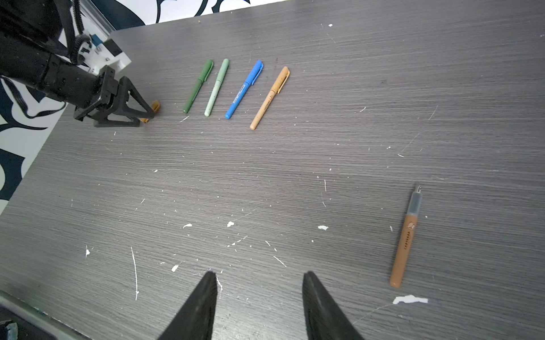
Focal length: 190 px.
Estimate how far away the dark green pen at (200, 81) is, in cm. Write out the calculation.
Actual size ≈ 13.6 cm
Endpoints: (185, 113), (211, 60)
Size in pixels = sqrt((211 - 185)^2 + (113 - 60)^2) = 59 px
Depth = focal length * actual size / size in pixels = 190 * 13.6 / 59 = 43.8 cm
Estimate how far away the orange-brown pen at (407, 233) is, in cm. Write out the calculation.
Actual size ≈ 12.0 cm
Endpoints: (394, 286), (420, 185)
Size in pixels = sqrt((420 - 394)^2 + (286 - 185)^2) = 104 px
Depth = focal length * actual size / size in pixels = 190 * 12.0 / 104 = 21.9 cm
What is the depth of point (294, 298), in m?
0.240
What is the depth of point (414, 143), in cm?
27.0
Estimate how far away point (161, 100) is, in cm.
45.1
